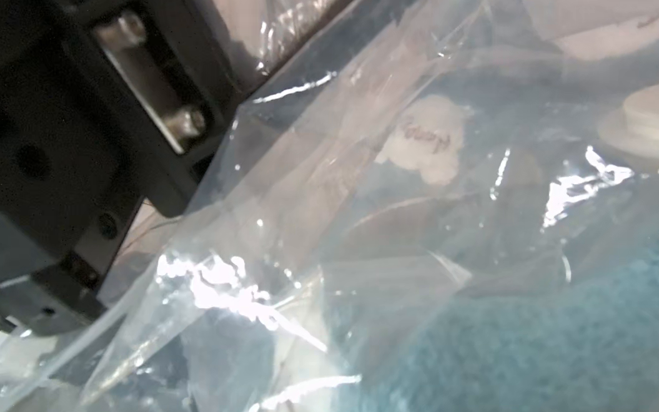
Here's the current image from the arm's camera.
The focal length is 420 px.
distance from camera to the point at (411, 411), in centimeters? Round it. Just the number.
8
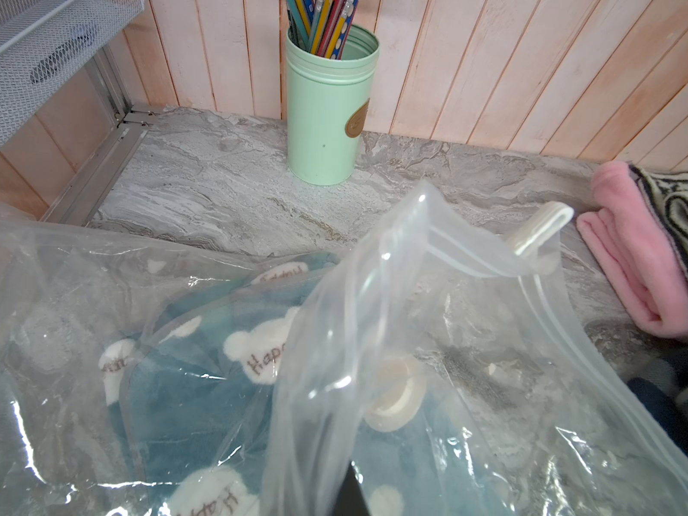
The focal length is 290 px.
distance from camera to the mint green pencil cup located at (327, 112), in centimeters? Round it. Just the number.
33
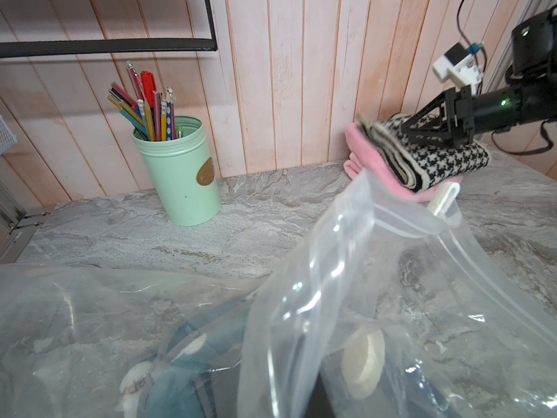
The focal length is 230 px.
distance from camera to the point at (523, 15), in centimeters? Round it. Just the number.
52
